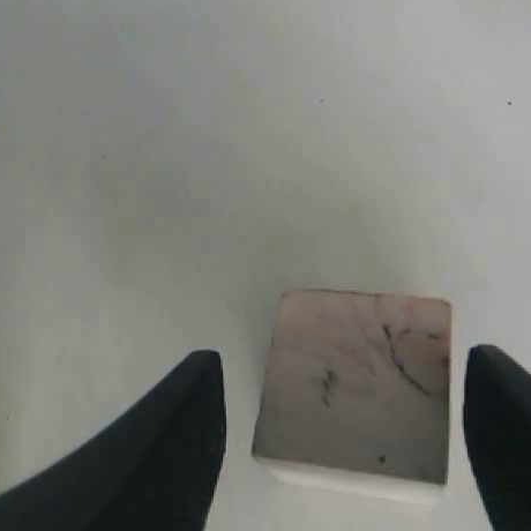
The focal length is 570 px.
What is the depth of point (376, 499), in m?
0.150
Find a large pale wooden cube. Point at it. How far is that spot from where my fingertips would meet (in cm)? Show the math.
Where the fingertips would meet: at (345, 392), depth ≈ 12.0 cm
Large pale wooden cube: at (353, 418), depth ≈ 12.3 cm
Forward = object depth - fingertip depth = 12.3 - 12.0 = 0.3 cm
Right of the fingertips ≈ 0.2 cm
Down from the fingertips ≈ 0.6 cm
Straight-line distance = √(forward² + right² + down²) = √(0.3² + 0.2² + 0.6²) = 0.7 cm
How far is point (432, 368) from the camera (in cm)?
12.6
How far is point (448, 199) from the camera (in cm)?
19.9
